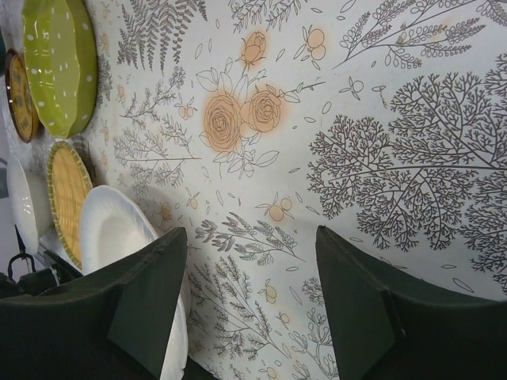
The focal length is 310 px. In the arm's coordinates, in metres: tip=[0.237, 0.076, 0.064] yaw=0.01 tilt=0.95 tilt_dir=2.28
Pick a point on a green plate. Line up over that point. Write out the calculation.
Green plate: pixel (60, 53)
Where the gripper would land: (311, 211)
Offset right in the image ~ -0.353 m
Offset up in the image ~ 0.142 m
Image right, in the arm's axes = (cos(yaw), sin(yaw)) = (cos(0.01), sin(0.01)) = (1.000, 0.010)
Image up, in the arm's axes = (-sin(yaw), cos(yaw)) = (-0.010, 1.000)
Move = offset right * image right + offset up * image up = -0.353 * (1.000, 0.010) + 0.142 * (-0.010, 1.000) = (-0.354, 0.138) m
New position = tip + move = (0.237, 0.076) + (-0.354, 0.138) = (-0.117, 0.214) m
Length of the move = sqrt((-0.354)**2 + 0.138**2) = 0.380 m
Lined up before the move (within 0.02 m)? 0.380 >= 0.02, so no
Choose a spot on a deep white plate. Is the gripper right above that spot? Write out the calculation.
Deep white plate: pixel (115, 229)
Where the gripper would land: (311, 211)
Offset right in the image ~ -0.223 m
Offset up in the image ~ -0.055 m
Image right, in the arm's axes = (cos(yaw), sin(yaw)) = (cos(0.01), sin(0.01)) = (1.000, 0.010)
Image up, in the arm's axes = (-sin(yaw), cos(yaw)) = (-0.010, 1.000)
Move = offset right * image right + offset up * image up = -0.223 * (1.000, 0.010) + (-0.055) * (-0.010, 1.000) = (-0.222, -0.057) m
New position = tip + move = (0.237, 0.076) + (-0.222, -0.057) = (0.015, 0.019) m
Length of the move = sqrt((-0.222)**2 + (-0.057)**2) = 0.229 m
Lined up (within 0.02 m)? 0.229 >= 0.02, so no
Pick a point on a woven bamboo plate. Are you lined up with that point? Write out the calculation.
Woven bamboo plate: pixel (69, 182)
Where the gripper would land: (311, 211)
Offset right in the image ~ -0.390 m
Offset up in the image ~ -0.024 m, after correcting for the viewing angle (in raw pixels, the point is above the landing spot)
Image right, in the arm's axes = (cos(yaw), sin(yaw)) = (cos(0.01), sin(0.01)) = (1.000, 0.010)
Image up, in the arm's axes = (-sin(yaw), cos(yaw)) = (-0.010, 1.000)
Move = offset right * image right + offset up * image up = -0.390 * (1.000, 0.010) + (-0.024) * (-0.010, 1.000) = (-0.390, -0.028) m
New position = tip + move = (0.237, 0.076) + (-0.390, -0.028) = (-0.153, 0.048) m
Length of the move = sqrt((-0.390)**2 + (-0.028)**2) = 0.391 m
Lined up (within 0.02 m)? 0.391 >= 0.02, so no
